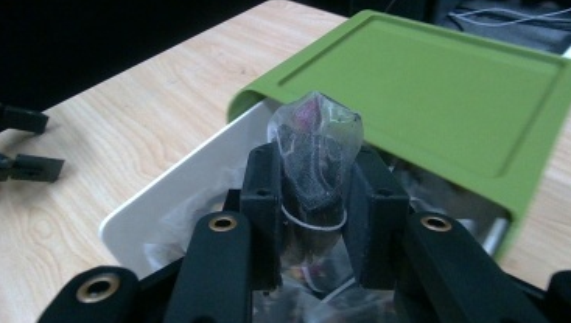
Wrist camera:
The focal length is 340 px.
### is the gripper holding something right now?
yes, there's something between its fingers.

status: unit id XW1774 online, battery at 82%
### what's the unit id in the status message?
it's XW1774

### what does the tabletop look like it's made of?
it looks like light wood or a wood-grain laminate.

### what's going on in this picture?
a black gripper is holding a small item in clear wrapping above an open white container with a green lid, on a wooden-looking table.

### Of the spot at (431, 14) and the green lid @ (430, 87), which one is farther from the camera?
The spot at (431, 14) is further away.

